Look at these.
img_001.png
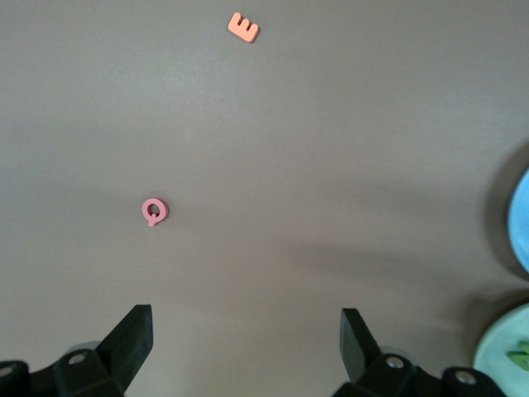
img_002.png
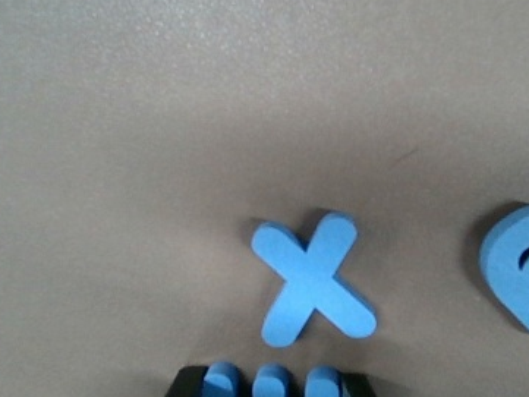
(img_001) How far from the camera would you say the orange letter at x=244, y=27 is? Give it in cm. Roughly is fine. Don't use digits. Thirty-six centimetres
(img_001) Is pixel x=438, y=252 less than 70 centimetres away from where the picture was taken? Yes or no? Yes
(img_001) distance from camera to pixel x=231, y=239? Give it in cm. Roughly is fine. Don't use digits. Forty-two centimetres
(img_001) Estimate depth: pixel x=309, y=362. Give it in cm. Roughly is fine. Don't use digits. Forty-five centimetres
